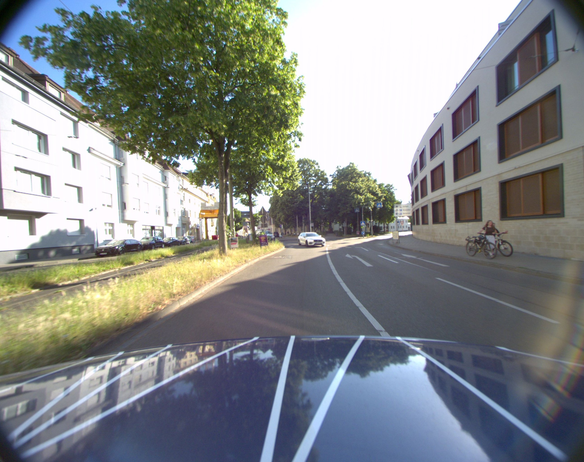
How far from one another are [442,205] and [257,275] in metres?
17.8

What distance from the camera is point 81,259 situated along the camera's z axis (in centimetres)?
1655

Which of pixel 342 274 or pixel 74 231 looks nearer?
pixel 342 274

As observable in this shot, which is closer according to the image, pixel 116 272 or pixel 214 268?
pixel 214 268

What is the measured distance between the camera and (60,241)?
56.9 ft

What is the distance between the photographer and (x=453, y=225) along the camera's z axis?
1559 centimetres

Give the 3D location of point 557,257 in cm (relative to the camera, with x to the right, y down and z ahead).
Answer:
(1054, 98, 818)

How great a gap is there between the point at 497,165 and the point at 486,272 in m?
7.11

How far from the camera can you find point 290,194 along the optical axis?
131 feet

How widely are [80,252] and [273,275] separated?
73.7 ft

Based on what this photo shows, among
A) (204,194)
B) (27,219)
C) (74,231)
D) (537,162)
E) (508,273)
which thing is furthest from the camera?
(204,194)

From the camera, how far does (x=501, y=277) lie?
6.89 meters

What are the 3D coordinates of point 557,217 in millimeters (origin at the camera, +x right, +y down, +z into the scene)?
(10759, -637, 8361)

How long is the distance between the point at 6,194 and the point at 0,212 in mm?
1446

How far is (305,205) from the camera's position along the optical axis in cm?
4012

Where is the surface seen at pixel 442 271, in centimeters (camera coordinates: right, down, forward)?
(584, 149, 802)

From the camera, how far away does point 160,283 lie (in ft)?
19.3

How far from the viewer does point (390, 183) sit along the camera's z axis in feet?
221

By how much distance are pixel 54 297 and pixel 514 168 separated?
63.2 feet

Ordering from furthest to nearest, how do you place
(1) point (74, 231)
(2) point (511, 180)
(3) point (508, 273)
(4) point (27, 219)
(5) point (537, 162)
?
(1) point (74, 231) → (4) point (27, 219) → (2) point (511, 180) → (5) point (537, 162) → (3) point (508, 273)

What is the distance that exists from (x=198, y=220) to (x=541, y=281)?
194 ft

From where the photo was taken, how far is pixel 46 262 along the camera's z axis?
14688mm
